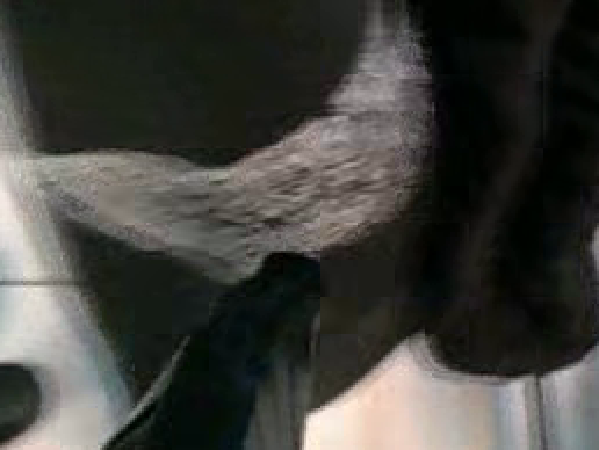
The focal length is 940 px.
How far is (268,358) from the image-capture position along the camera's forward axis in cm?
8.5

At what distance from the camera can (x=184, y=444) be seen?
7.8 centimetres

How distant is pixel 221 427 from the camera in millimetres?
78

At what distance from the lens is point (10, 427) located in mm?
758
